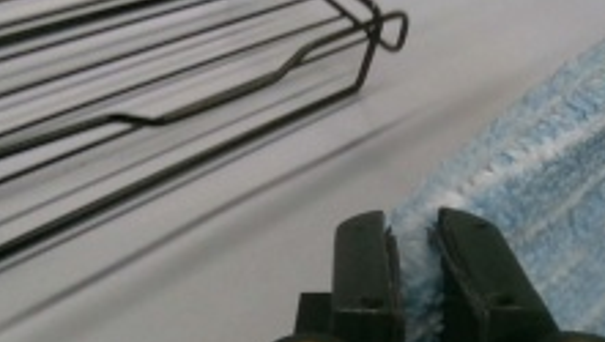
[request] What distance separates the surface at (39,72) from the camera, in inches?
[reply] 10.7 in
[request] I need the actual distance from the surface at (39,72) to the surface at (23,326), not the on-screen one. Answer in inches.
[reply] 4.9 in
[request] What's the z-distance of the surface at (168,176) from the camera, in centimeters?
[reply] 23.8 cm
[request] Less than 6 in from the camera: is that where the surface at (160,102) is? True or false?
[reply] false
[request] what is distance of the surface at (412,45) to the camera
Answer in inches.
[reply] 13.1 in
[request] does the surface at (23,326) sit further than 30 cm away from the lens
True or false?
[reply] false
